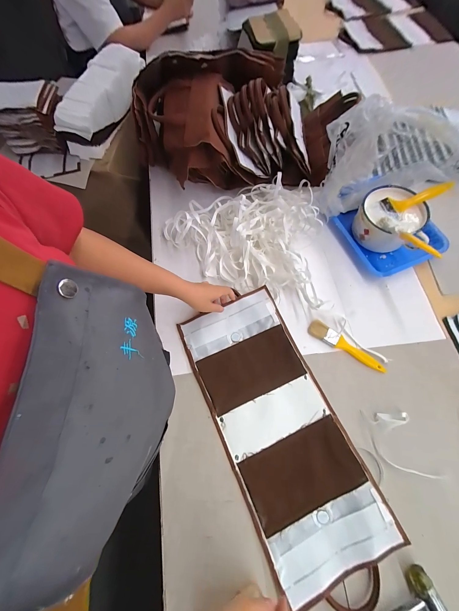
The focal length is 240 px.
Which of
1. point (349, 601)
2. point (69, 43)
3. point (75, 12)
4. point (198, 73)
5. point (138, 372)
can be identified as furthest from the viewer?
point (69, 43)

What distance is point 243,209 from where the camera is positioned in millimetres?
615

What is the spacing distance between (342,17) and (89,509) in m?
1.653

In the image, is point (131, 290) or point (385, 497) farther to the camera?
point (385, 497)

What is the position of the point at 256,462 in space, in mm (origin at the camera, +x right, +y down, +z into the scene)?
(53, 305, 461)

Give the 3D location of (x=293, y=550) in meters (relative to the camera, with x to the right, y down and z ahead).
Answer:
(0.110, 0.425, 0.412)

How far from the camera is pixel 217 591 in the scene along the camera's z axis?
1.289 feet

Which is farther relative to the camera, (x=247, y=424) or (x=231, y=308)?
(x=231, y=308)

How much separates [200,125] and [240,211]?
8.93 inches

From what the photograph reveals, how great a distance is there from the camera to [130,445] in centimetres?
20.6

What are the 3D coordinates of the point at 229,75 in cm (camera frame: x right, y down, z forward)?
(-0.1, -61.7, 63.9)

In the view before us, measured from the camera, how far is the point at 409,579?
0.391 meters

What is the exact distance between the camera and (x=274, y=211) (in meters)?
0.587

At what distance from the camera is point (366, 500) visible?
0.426 m

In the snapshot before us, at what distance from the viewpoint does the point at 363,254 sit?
0.617m

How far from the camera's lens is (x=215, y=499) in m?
0.448

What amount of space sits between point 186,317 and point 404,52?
1.275m

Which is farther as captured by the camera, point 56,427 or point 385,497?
point 385,497

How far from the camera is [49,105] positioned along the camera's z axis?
757 millimetres

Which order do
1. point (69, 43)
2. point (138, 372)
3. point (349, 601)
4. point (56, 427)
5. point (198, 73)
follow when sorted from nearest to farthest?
1. point (56, 427)
2. point (138, 372)
3. point (349, 601)
4. point (198, 73)
5. point (69, 43)

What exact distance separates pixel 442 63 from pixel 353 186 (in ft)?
2.400

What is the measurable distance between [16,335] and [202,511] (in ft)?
1.544

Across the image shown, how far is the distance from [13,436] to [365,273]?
0.674 m
